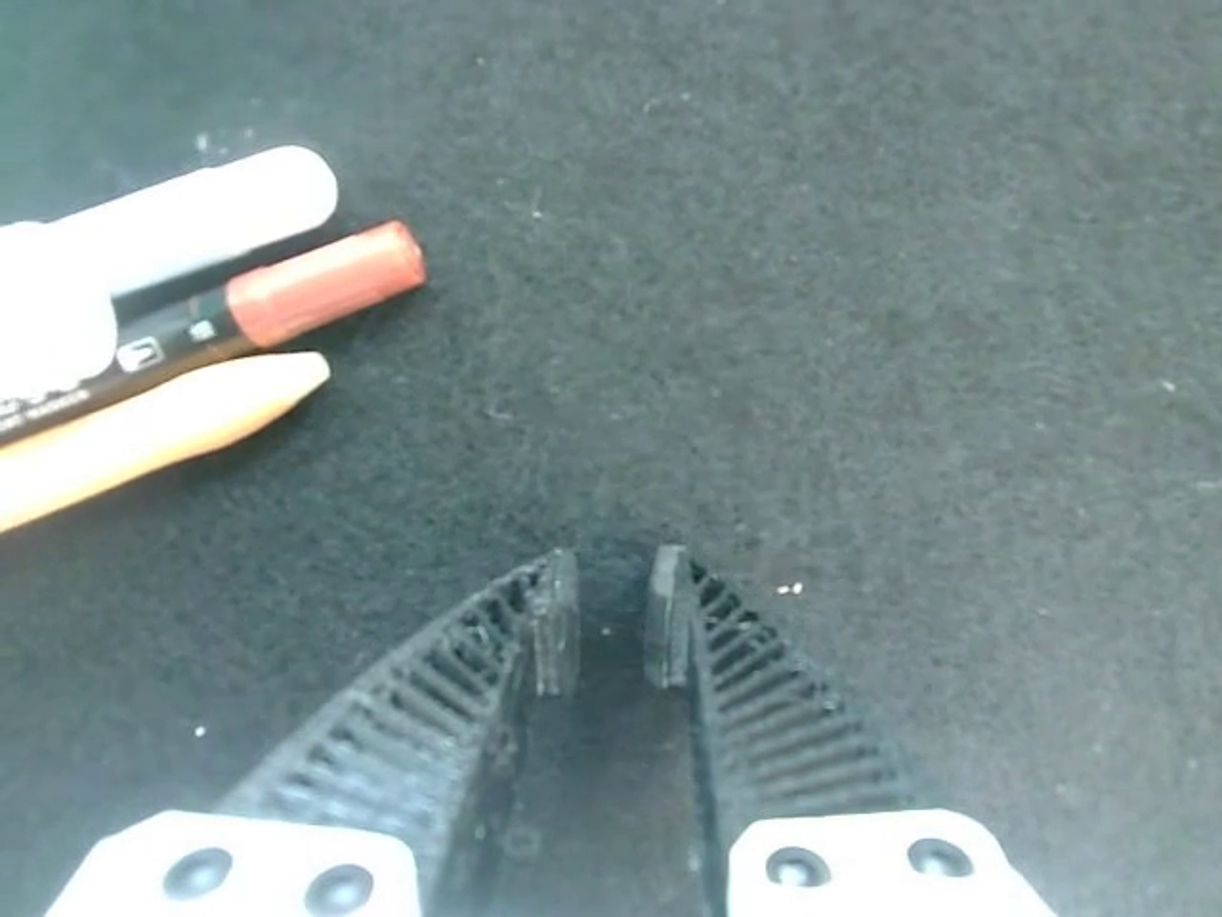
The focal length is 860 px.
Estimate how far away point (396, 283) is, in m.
0.134
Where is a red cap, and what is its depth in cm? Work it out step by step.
Position in the image: (325, 283)
Endpoints: (233, 320), (417, 246)
Size in pixels = √((417 - 233)² + (320 - 246)²) = 198 px
Actual size ≈ 3.0 cm
Depth = focal length × actual size / size in pixels = 860 × 3.0 / 198 = 13.0 cm
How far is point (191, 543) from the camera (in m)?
0.142
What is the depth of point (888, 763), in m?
0.090
